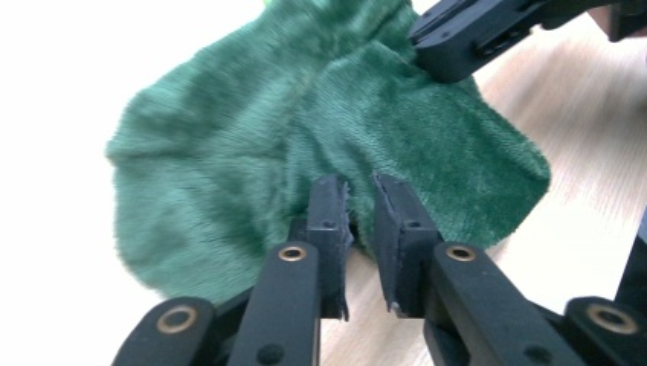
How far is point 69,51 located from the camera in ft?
0.69

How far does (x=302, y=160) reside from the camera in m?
0.14

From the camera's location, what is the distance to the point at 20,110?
0.614 feet

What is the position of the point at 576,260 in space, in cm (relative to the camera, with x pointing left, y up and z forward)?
(-12.6, -3.8, 16.4)

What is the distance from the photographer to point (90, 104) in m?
0.19

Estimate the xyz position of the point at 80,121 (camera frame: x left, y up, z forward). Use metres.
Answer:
(0.138, 0.035, 0.186)

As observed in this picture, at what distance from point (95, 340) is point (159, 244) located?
0.05 metres

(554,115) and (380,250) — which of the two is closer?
(380,250)

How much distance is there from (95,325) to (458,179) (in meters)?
0.17

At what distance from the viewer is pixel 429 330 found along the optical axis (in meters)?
0.07

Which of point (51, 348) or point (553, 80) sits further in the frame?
point (553, 80)

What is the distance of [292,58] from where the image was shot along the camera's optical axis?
6.01 inches

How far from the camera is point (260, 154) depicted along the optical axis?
149 millimetres

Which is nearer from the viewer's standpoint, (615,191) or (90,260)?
(90,260)

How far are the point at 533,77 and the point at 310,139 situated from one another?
17.5 cm

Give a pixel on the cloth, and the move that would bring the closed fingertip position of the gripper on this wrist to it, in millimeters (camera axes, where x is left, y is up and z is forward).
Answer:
[252, 144], offset (41, 25, 34)

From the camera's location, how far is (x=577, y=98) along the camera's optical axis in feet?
0.71

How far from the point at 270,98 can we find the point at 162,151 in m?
0.05
